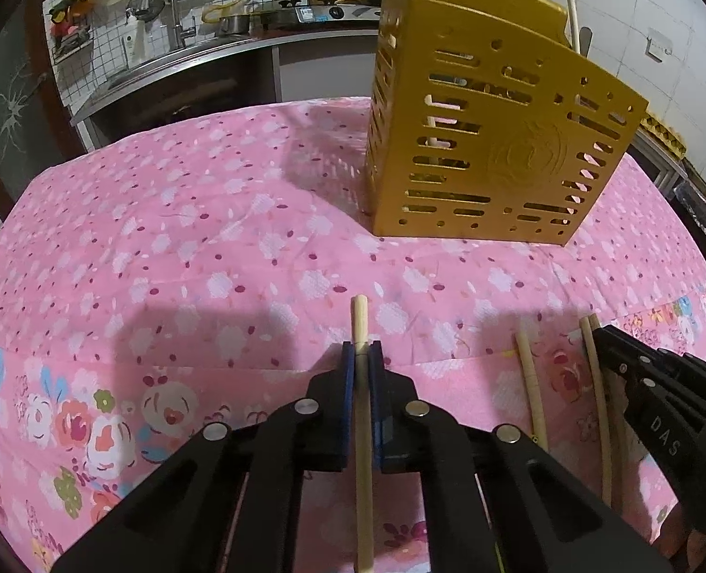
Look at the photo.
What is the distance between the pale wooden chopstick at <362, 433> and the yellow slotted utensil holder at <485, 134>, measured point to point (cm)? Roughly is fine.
Somewhere around 14 cm.
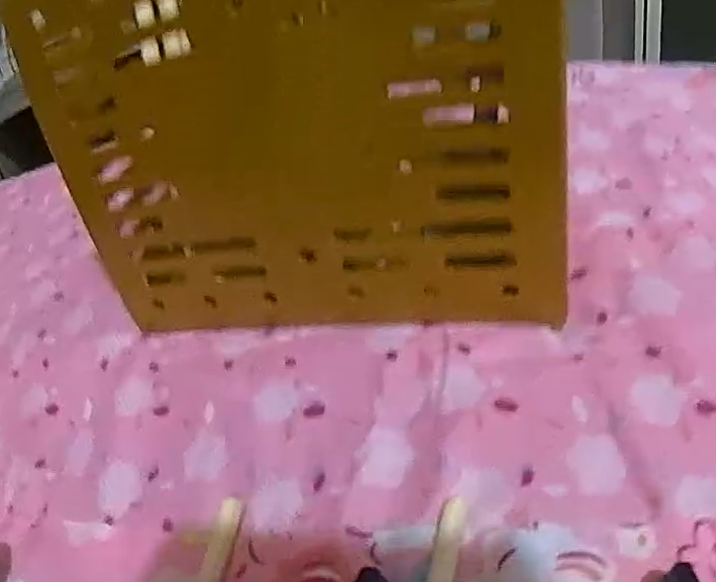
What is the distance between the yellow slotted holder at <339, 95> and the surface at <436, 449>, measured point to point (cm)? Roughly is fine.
Somewhere around 9 cm.
